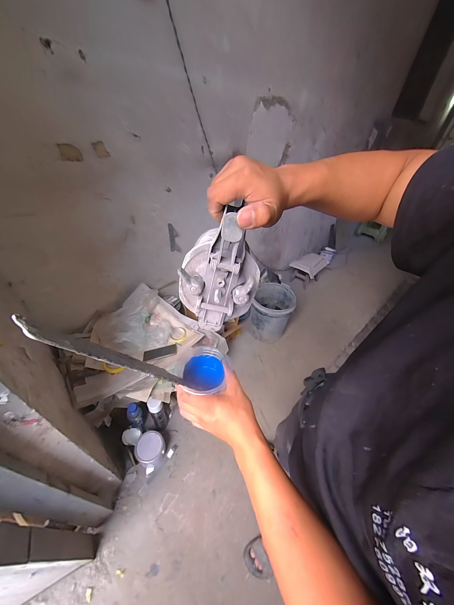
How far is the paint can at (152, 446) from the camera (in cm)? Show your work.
Edge pixels: (151, 430), (151, 464)
Physical size ≈ 16.9 cm
Apparent size = 464 - 430 = 34 px
Focal length ≈ 220 px
Depth = focal length × physical size / apparent size = 220 × 16.9 / 34 = 109.4 cm
